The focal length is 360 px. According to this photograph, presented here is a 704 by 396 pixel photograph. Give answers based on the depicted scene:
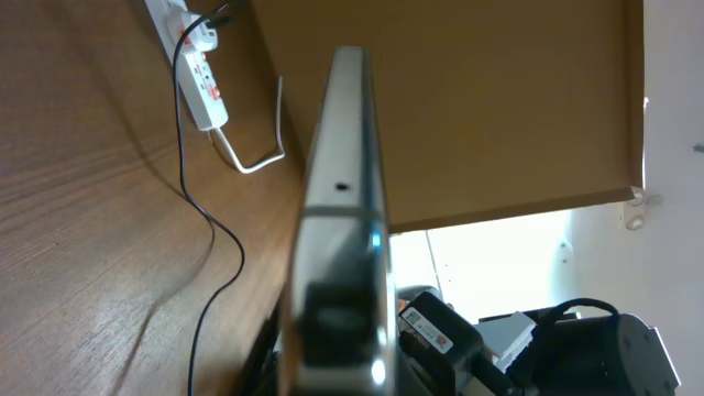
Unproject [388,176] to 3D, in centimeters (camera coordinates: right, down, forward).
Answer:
(9.6, -6.0, 95.3)

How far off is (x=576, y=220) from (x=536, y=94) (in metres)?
2.10

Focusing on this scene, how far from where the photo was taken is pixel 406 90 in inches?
33.84

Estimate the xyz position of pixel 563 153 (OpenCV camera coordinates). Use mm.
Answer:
(509, -110, 856)

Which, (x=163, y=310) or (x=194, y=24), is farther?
(x=194, y=24)

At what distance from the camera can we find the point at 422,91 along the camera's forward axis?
85.5 cm

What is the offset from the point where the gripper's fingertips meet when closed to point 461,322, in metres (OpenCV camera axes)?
(0.058, 0.031, 0.091)

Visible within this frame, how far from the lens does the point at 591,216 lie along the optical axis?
2484 mm

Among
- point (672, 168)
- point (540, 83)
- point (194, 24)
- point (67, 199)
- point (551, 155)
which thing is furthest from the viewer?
point (672, 168)

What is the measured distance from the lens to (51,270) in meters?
0.28

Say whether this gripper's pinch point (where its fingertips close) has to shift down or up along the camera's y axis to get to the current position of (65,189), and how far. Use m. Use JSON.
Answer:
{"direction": "up", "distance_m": 0.042}

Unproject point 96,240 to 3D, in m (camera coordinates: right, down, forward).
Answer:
(-0.237, 0.038, 0.327)

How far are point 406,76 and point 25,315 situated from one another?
0.79 m

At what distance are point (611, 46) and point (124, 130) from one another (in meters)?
0.92

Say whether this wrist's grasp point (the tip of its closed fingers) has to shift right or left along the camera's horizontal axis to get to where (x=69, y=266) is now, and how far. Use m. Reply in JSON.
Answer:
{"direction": "left", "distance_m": 0.237}

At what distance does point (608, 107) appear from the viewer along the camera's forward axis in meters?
0.80

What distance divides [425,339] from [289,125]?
31.28 inches

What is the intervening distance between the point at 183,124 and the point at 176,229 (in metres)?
0.15

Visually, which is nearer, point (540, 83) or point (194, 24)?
point (194, 24)

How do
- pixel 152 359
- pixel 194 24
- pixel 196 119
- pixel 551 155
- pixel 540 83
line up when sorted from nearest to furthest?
pixel 152 359, pixel 194 24, pixel 196 119, pixel 540 83, pixel 551 155

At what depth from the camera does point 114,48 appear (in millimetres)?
397

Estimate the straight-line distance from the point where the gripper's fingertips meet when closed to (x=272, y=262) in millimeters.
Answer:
588

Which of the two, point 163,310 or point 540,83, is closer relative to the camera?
point 163,310

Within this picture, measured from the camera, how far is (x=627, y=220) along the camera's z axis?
240.6 cm

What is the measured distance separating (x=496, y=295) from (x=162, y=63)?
9.527ft

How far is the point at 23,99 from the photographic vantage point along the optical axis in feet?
0.96

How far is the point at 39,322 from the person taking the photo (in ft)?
0.88
